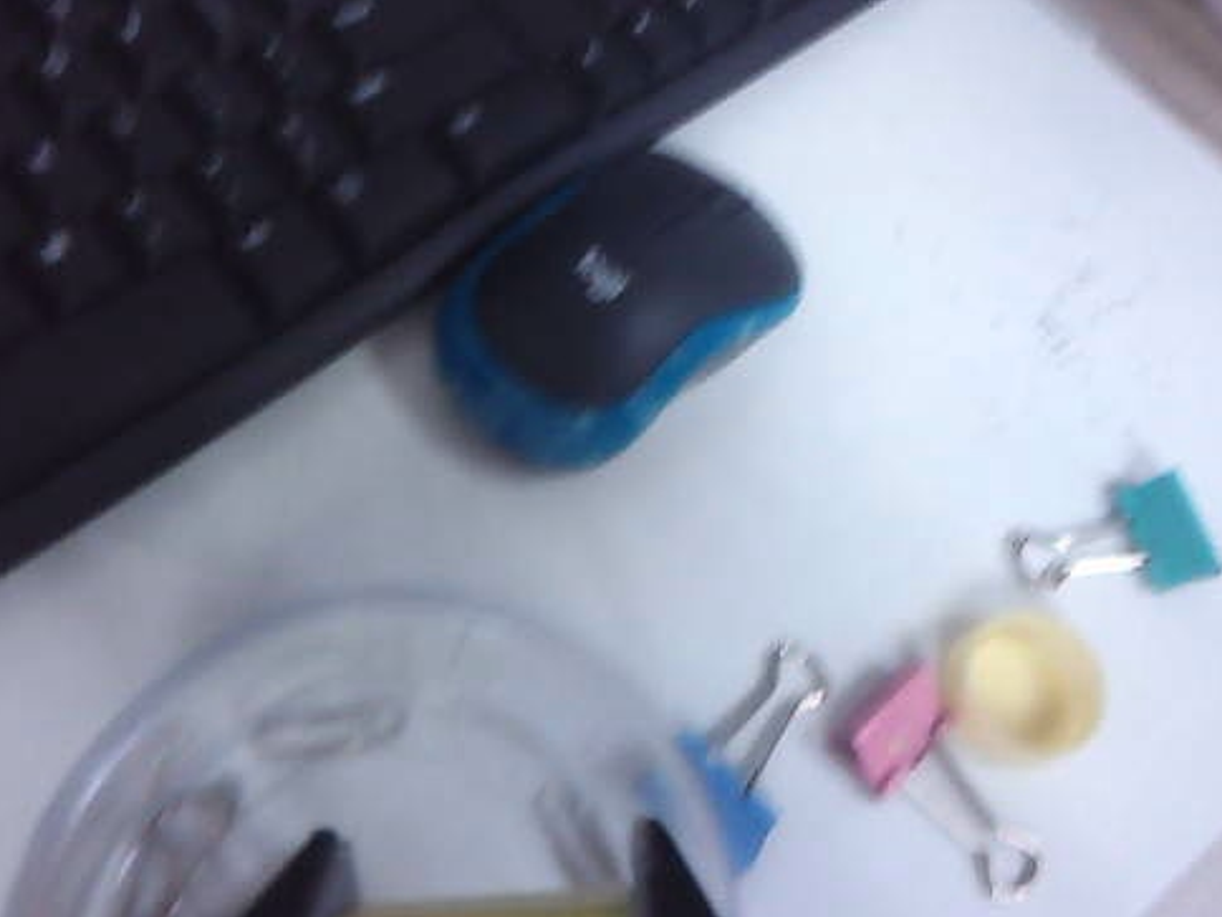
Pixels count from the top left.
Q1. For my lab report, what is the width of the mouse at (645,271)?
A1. 5.4 centimeters.

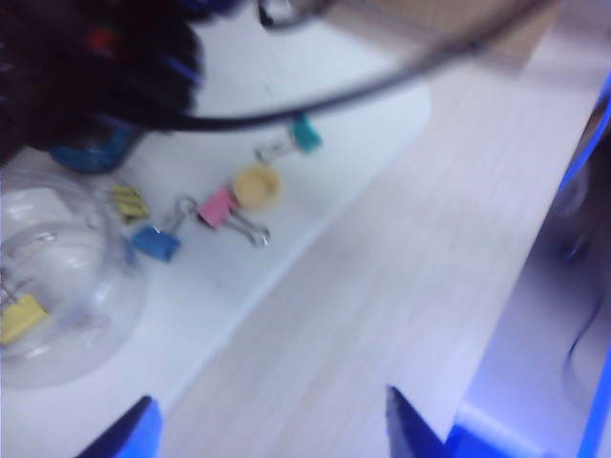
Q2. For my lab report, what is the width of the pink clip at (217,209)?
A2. 1.6 centimeters.

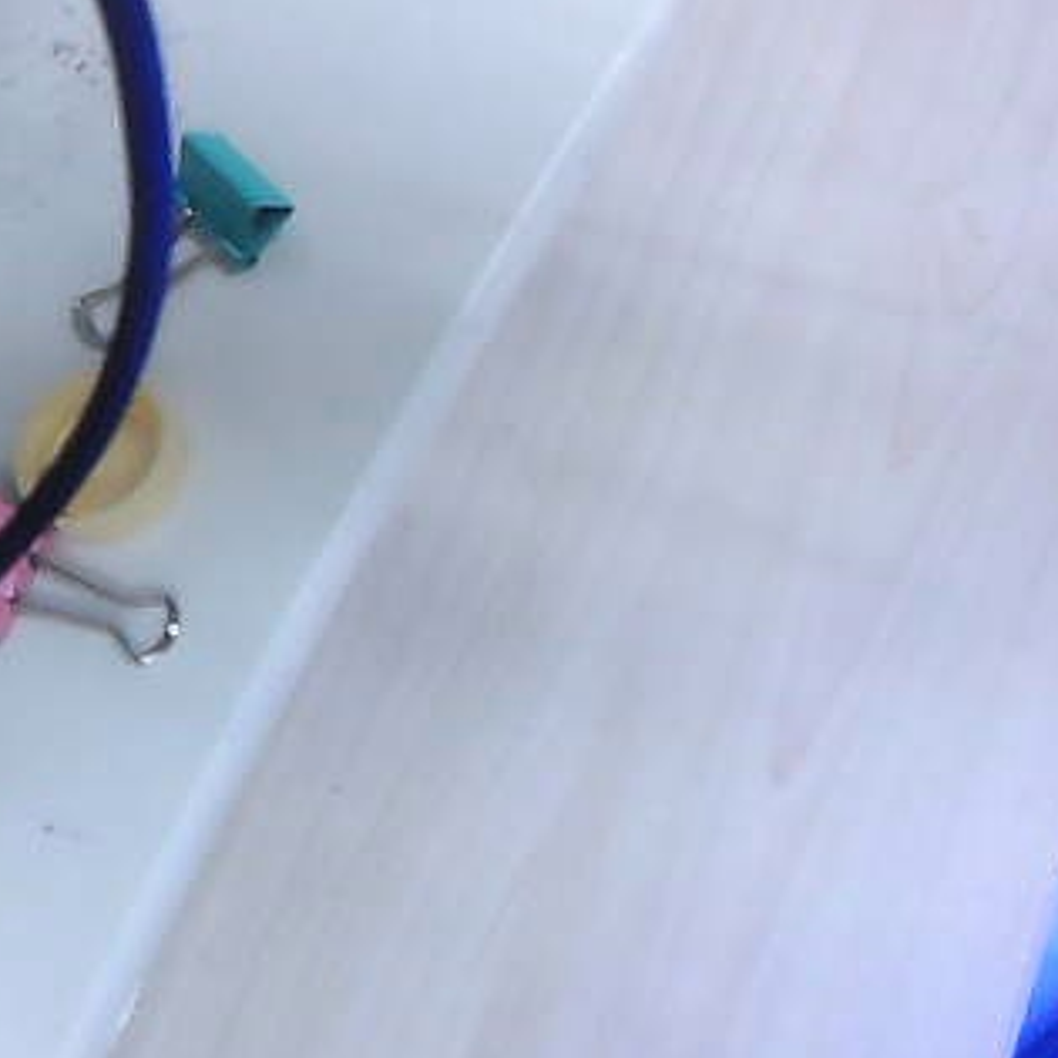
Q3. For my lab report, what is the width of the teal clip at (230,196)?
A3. 1.8 centimeters.

